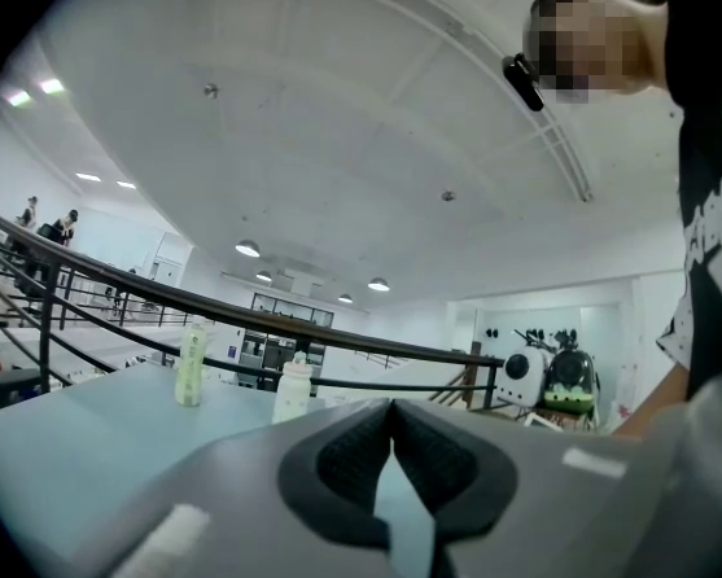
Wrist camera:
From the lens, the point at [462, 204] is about 3.11 m away.
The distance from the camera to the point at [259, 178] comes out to 3.52 m.
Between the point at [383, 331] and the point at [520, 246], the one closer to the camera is the point at [520, 246].
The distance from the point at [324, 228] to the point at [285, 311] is 3.62 m.
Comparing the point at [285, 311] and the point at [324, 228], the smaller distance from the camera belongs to the point at [324, 228].
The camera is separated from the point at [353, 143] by 2.58 m.
